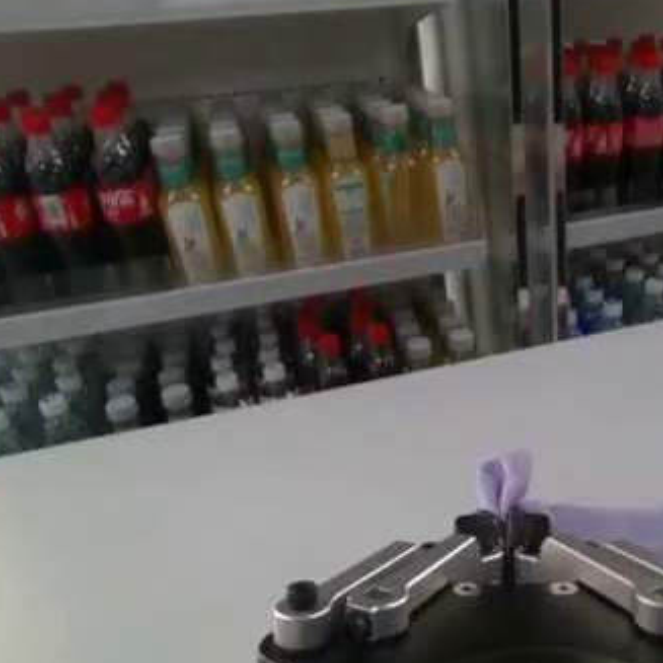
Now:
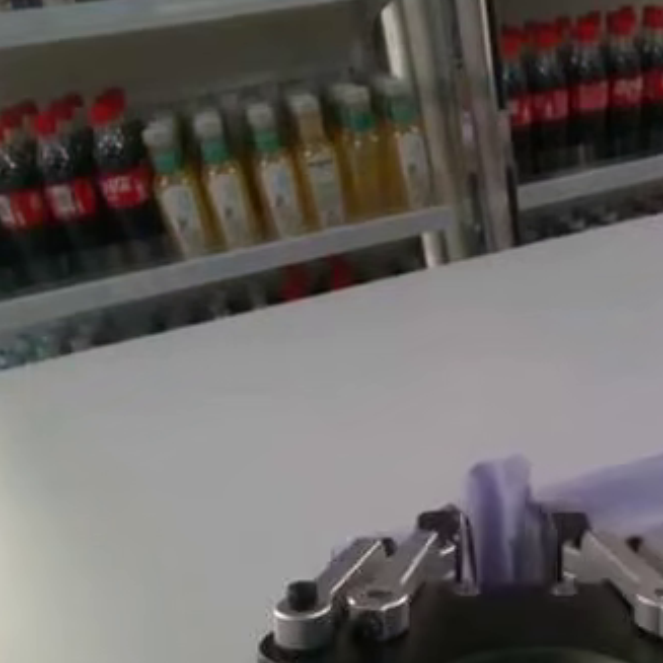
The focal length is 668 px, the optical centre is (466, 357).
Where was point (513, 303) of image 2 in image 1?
[630, 421]
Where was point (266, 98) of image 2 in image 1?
[290, 108]
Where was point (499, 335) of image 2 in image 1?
[626, 476]
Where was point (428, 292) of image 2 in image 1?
[513, 391]
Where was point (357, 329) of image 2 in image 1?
[432, 445]
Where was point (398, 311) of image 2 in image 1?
[480, 418]
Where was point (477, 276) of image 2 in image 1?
[571, 371]
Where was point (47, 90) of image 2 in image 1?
[41, 82]
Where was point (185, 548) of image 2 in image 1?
out of view
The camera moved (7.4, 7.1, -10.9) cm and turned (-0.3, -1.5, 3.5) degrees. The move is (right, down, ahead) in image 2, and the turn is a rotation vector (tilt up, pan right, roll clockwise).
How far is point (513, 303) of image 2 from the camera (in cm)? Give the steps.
In image 1: (630, 421)
Lens distortion: small
With the camera's turn undone = (630, 421) rotated by (0.3, 1.5, -3.5) degrees = (652, 407)
Shift in x = 652 - 513 = 139 px
Pixels from centre = 652 - 466 = 186 px
Depth = (focal length * move right - pixels from centre * move ahead) / shift = (668 * 7.4 - 186 * (-10.9)) / 139 = (4943.2 - (-2027.4)) / 139 = 6970.6 / 139 = 50.1 cm
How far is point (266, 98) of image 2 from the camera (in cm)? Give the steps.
In image 1: (290, 108)
Lens distortion: small
With the camera's turn undone = (290, 108) rotated by (0.3, 1.5, -3.5) degrees = (293, 116)
Shift in x = 293 - 266 = 27 px
Pixels from centre = 293 - 466 = -173 px
Depth = (focal length * move right - pixels from centre * move ahead) / shift = (668 * 7.4 - (-173) * (-10.9)) / 27 = (4943.2 - 1885.7) / 27 = 3057.5 / 27 = 113.2 cm
